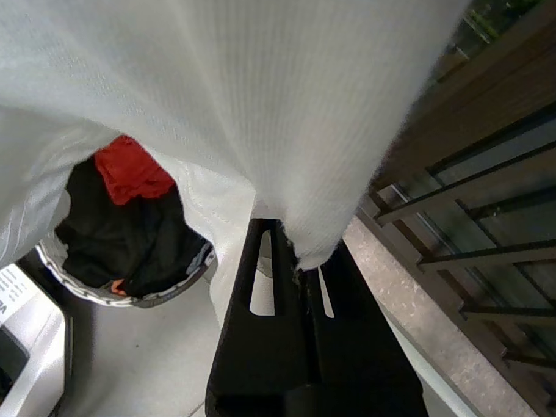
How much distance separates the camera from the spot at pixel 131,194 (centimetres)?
69.2 centimetres
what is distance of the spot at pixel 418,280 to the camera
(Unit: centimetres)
80.3 centimetres
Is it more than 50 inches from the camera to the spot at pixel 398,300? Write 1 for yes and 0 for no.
0
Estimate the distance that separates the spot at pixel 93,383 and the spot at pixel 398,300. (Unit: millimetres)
700 millimetres
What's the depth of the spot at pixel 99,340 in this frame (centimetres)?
89.0 centimetres
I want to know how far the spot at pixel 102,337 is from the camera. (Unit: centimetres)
89.3 centimetres
